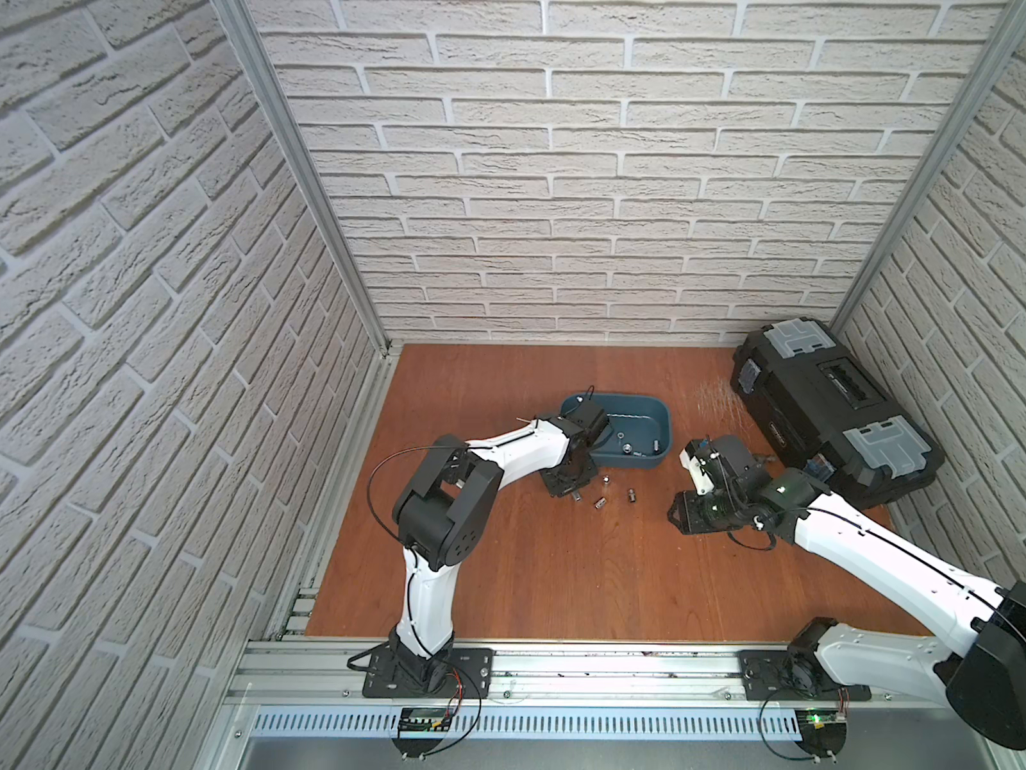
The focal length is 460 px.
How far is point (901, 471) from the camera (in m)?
0.806
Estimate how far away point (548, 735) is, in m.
0.709
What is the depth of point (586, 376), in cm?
116.9
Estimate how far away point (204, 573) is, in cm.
68.4
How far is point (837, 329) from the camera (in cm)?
118.9
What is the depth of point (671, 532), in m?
0.918
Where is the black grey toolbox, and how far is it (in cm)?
(799, 380), 94.5 cm
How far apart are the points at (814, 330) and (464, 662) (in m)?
0.944
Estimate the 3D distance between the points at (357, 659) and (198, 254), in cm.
64.7
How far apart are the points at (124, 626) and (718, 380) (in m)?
1.123
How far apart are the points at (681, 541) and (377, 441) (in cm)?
69.2
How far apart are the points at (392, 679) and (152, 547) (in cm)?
39.0
